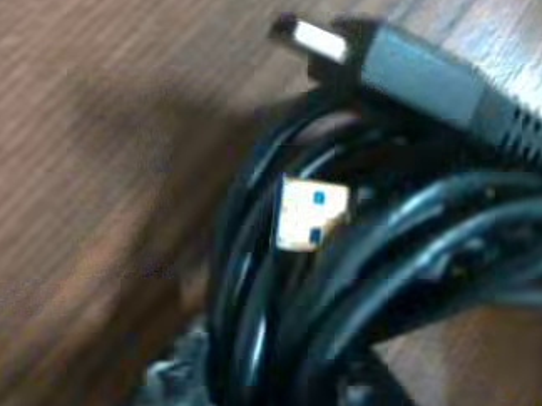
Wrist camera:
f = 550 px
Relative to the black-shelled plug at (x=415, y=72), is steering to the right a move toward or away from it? Toward.
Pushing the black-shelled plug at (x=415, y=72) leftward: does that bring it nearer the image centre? Yes.
